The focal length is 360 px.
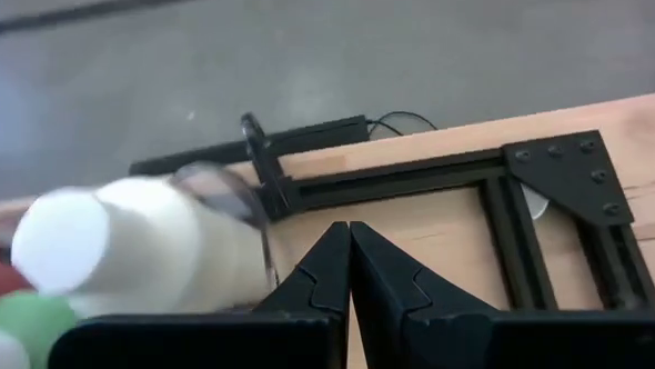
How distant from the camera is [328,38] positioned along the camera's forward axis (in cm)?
126.9

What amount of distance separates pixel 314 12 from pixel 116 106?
80.0 centimetres

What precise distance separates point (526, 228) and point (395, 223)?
7.9 centimetres

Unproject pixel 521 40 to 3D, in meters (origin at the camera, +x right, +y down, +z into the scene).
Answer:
(0.642, -0.477, 1.187)

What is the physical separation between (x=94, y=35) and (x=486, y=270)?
1.66 metres

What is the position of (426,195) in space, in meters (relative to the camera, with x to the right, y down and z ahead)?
(0.068, 0.007, 0.250)

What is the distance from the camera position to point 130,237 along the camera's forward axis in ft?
0.32

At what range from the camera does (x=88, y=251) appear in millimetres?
87

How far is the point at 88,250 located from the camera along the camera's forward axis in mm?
87

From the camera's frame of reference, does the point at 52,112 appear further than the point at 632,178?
Yes

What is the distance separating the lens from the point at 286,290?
66 millimetres

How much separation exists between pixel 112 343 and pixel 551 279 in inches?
10.20

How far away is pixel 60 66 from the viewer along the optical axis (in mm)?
1351

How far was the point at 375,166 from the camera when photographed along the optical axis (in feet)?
0.84

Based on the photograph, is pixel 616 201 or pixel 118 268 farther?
pixel 616 201

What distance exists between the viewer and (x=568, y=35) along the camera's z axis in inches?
46.27

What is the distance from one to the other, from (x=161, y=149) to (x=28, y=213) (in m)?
1.24

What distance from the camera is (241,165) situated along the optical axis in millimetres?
278

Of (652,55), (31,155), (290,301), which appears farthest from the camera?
(31,155)

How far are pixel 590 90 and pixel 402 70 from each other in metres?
0.58

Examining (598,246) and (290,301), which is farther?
(598,246)

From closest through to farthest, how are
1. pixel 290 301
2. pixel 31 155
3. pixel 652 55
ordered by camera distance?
1. pixel 290 301
2. pixel 652 55
3. pixel 31 155

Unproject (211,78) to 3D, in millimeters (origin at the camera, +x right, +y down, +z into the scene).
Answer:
(-415, -380, 1273)
